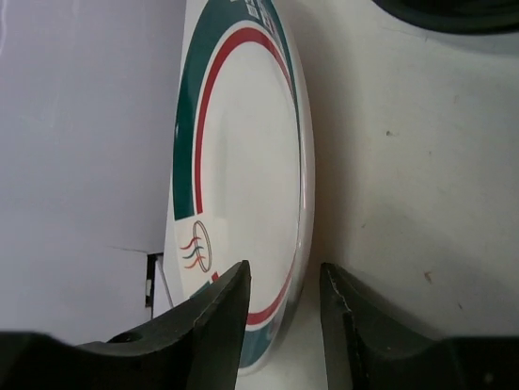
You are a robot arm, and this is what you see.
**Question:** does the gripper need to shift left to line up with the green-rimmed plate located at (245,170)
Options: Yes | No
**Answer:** Yes

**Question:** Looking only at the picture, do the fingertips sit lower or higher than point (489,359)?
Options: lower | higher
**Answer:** higher

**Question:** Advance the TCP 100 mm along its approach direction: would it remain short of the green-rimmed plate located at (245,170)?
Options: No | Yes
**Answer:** No

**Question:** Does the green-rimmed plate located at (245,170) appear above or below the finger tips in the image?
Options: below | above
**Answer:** above

